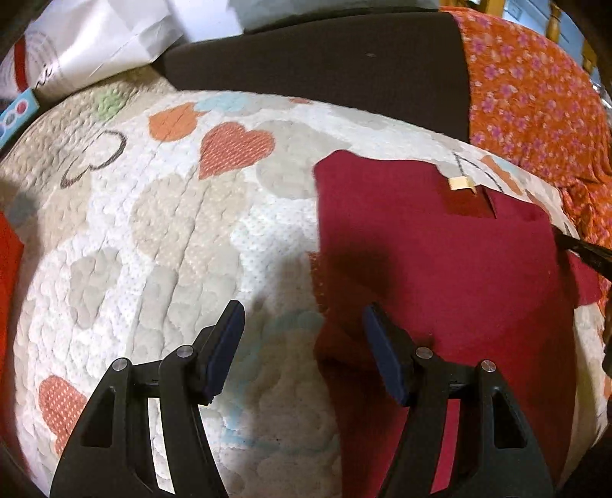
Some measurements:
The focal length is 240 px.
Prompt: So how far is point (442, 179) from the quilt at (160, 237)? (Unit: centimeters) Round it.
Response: around 30 cm

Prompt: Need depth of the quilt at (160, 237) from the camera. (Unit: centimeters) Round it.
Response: around 17 cm

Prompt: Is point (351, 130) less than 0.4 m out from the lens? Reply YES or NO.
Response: YES

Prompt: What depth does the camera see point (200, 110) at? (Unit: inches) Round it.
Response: around 11 in

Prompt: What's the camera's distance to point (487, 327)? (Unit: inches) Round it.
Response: around 6 in

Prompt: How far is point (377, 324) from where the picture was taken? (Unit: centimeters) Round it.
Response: around 10 cm

